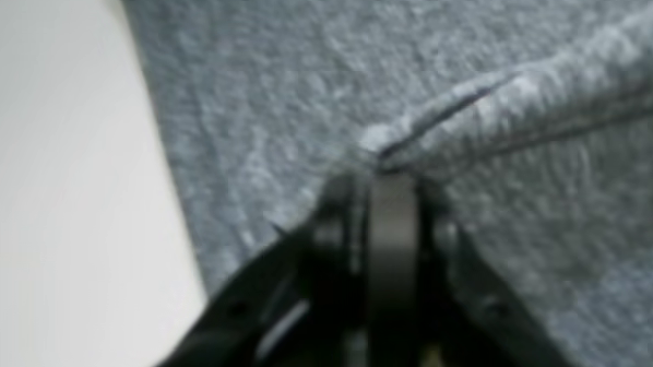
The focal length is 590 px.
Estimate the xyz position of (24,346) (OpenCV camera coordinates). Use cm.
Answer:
(-10.4, 5.7, 20.9)

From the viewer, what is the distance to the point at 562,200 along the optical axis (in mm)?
150

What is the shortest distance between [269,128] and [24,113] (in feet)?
0.40

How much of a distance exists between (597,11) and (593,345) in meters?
0.11

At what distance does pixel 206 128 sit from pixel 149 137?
0.03 meters

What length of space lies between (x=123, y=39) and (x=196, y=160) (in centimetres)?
8.0

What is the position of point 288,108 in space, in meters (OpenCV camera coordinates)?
(-0.013, -0.026, 0.217)

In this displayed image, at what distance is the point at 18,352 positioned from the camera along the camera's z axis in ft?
0.69

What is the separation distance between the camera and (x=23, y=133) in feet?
0.86

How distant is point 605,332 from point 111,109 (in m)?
0.20

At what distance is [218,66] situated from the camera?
0.784ft

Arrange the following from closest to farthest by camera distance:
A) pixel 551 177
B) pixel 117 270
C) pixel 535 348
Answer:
pixel 535 348 < pixel 551 177 < pixel 117 270

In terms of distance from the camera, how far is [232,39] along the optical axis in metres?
0.24

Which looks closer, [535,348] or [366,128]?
[535,348]

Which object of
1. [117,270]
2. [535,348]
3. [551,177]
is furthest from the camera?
[117,270]

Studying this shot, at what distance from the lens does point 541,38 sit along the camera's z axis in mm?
195

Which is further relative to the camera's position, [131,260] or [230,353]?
[131,260]

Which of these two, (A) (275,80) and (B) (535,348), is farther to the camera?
(A) (275,80)

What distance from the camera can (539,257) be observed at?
0.15 m

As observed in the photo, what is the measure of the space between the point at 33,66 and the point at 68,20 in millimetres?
26

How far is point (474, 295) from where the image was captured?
86 mm

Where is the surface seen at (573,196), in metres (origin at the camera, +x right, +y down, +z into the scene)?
(0.065, 0.003, 0.150)

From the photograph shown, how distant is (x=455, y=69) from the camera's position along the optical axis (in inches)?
7.92
